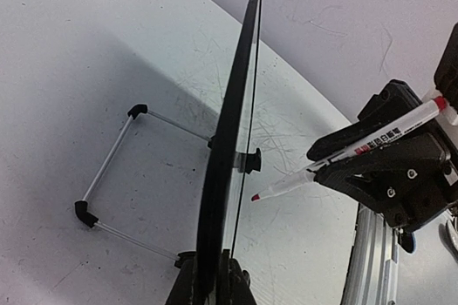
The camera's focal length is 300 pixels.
How far ahead of your fingertips is the marker near (425, 112), counting only the way the gripper faces?
=> 2.8 in
Shift the hand to face the marker near (425, 112): how much over and up or down?
=> Right by 5.0 in, up by 1.1 in
